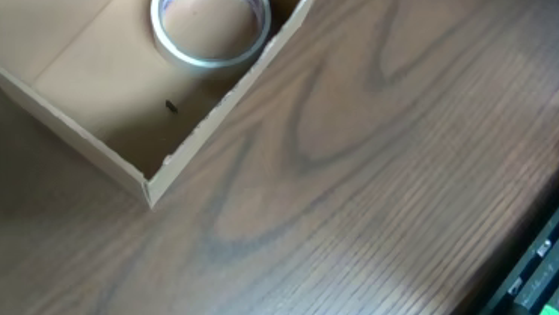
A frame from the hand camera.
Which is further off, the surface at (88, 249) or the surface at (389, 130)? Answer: the surface at (389, 130)
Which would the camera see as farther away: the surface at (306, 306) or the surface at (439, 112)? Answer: the surface at (439, 112)
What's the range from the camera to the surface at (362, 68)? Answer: 0.409 m
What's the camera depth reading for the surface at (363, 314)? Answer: 0.361 m
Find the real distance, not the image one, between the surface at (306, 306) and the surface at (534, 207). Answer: 0.201 m
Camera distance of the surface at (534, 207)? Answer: 0.411 m
